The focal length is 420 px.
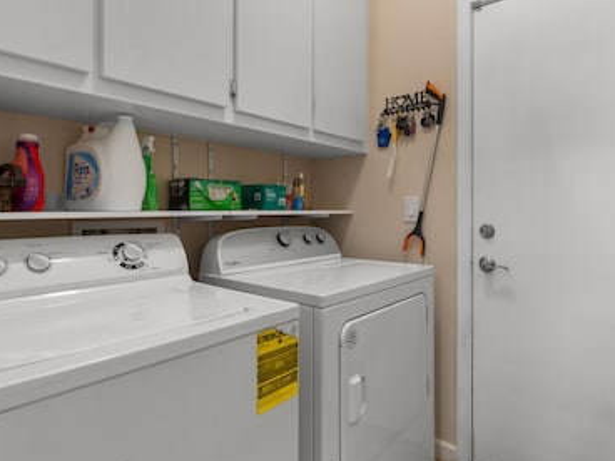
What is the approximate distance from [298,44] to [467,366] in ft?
5.55

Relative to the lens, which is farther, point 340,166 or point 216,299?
point 340,166

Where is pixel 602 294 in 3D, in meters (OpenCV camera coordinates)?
(1.19, 0.26, 1.61)

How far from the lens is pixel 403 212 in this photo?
2.19m

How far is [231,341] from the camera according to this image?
1.08m

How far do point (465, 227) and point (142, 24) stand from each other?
155cm

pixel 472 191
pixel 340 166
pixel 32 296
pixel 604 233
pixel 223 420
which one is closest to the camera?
pixel 223 420

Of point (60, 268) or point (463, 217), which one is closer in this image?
point (60, 268)

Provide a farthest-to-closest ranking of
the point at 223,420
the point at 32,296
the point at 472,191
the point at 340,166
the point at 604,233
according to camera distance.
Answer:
the point at 340,166 → the point at 472,191 → the point at 604,233 → the point at 32,296 → the point at 223,420

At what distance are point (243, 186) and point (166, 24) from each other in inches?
33.5

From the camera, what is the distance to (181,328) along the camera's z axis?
1.03 m

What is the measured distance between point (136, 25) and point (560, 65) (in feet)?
5.36

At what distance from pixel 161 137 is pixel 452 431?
194 centimetres

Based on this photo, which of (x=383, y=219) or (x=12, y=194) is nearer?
(x=12, y=194)

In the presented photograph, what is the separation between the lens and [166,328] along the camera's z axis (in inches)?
40.5

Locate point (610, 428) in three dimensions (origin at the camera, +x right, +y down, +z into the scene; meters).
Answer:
(1.21, 0.79, 1.62)

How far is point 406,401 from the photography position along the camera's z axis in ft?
5.83

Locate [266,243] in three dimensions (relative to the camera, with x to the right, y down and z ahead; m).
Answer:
(-0.18, 0.05, 2.00)

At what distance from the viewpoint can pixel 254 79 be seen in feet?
5.43

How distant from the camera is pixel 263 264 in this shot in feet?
6.34

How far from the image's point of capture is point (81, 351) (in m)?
0.89

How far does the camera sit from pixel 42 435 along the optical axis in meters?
0.80

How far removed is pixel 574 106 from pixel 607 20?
34 cm
